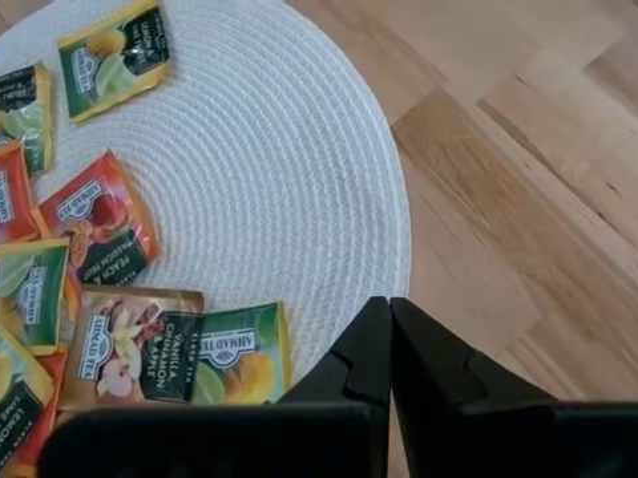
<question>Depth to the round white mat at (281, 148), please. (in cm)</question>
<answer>Approximately 23.1 centimeters</answer>
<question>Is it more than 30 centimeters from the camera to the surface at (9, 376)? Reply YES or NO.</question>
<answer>NO</answer>
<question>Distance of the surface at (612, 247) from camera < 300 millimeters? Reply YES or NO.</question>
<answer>YES</answer>
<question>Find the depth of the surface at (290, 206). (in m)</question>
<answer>Approximately 0.219 meters</answer>
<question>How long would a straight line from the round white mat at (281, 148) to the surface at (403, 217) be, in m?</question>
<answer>Approximately 0.076 meters</answer>
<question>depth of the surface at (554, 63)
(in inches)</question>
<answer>Approximately 7.9 inches</answer>
